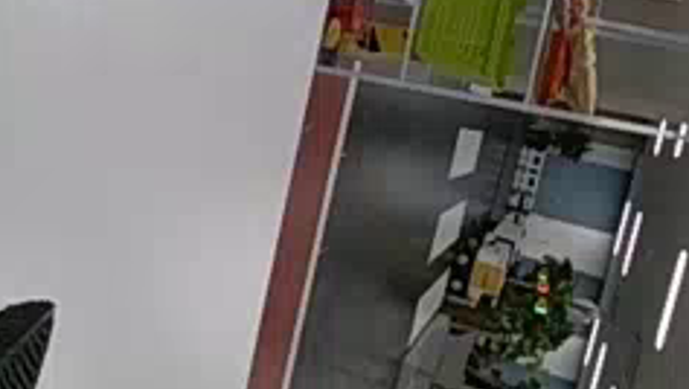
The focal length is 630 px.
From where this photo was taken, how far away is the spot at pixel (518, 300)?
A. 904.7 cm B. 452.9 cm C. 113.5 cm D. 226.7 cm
A. 904.7 cm
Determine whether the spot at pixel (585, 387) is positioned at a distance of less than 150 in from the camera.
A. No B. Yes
A. No
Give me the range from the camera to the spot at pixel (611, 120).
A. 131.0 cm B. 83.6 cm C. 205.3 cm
A. 131.0 cm
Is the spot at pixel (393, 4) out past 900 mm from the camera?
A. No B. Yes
B. Yes
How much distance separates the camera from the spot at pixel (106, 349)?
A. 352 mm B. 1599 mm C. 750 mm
A. 352 mm
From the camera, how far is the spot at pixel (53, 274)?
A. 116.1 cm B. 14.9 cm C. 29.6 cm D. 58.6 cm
C. 29.6 cm
